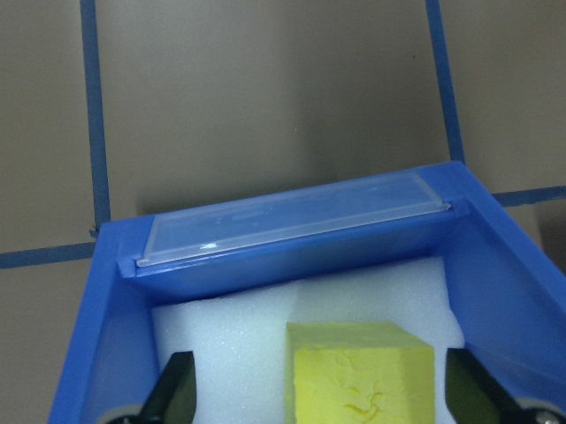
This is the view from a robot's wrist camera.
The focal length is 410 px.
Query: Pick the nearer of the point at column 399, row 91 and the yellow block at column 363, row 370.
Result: the yellow block at column 363, row 370
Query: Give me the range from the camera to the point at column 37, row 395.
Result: around 25.6 centimetres
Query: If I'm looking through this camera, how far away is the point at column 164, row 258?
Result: around 20.0 centimetres
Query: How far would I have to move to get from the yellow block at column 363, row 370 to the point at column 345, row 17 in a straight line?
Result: around 23.8 centimetres
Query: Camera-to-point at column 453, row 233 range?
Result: around 22.1 centimetres
